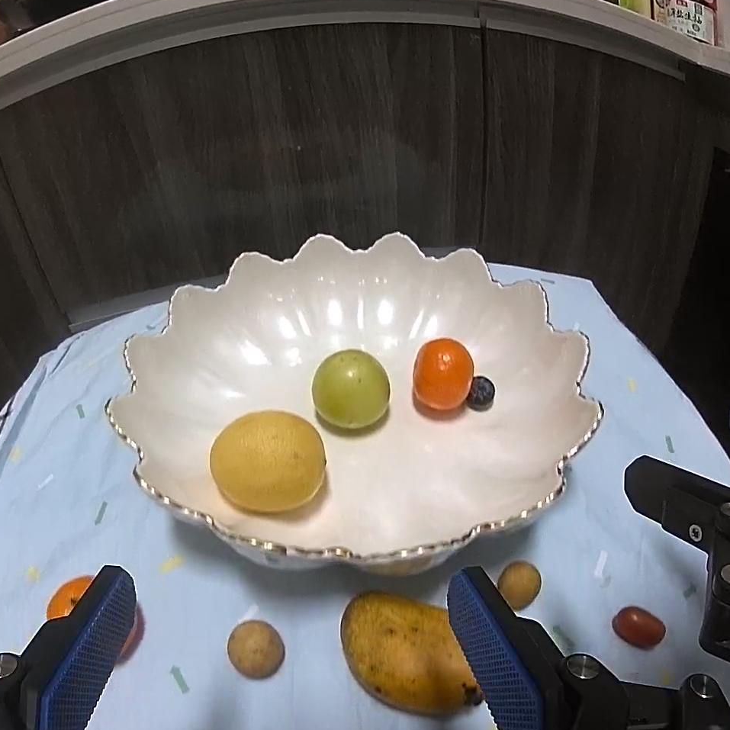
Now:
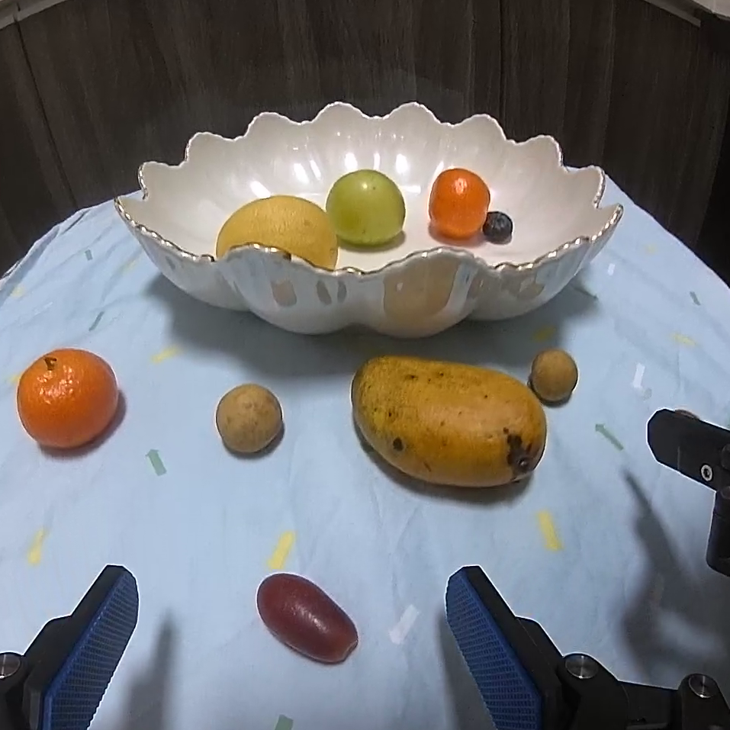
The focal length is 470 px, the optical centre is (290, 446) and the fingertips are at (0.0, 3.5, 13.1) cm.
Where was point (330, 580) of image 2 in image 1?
out of view
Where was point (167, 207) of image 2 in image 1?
[156, 390]
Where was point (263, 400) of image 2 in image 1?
[267, 643]
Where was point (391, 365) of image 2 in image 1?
[374, 614]
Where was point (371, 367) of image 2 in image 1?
[357, 612]
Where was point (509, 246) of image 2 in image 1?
[490, 412]
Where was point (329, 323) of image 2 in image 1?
[320, 569]
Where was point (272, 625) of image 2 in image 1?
out of view
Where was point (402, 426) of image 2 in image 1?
[381, 679]
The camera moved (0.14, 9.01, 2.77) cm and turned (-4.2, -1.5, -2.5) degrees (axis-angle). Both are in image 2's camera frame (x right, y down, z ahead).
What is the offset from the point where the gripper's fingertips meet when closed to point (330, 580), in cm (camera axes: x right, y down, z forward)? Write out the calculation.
Match in image 1: out of view, so can't triangulate
Depth by eye ≈ 14.5 cm
Right of the camera ≈ 1.2 cm
Down from the camera ≈ 4.3 cm
From the fingertips = (right, down, depth) − fingertips = (1.2, 4.3, 14.5) − (0.0, 3.5, 13.1) = (1.2, 0.8, 1.4) cm
Is that point where the fingertips would close? maybe
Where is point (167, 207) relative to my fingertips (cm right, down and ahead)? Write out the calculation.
Match in image 1: (156, 390)
Lens distortion: too large to triangulate
Depth by eye ≈ 25.6 cm
Right of the camera ≈ -7.6 cm
Down from the camera ≈ -14.8 cm
From the fingertips = (right, down, depth) − fingertips = (-7.6, -14.8, 25.6) − (0.0, 3.5, 13.1) = (-7.6, -18.3, 12.5) cm
Is that point where the fingertips would close? no
